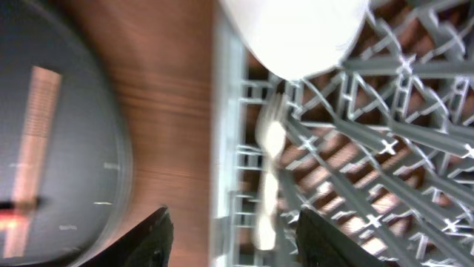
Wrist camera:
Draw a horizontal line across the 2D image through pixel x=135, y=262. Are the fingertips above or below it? above
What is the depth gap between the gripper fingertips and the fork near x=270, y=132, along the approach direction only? approximately 12.6 cm
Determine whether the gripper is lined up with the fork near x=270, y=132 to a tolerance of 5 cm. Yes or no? yes
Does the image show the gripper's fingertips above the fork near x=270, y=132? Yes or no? no
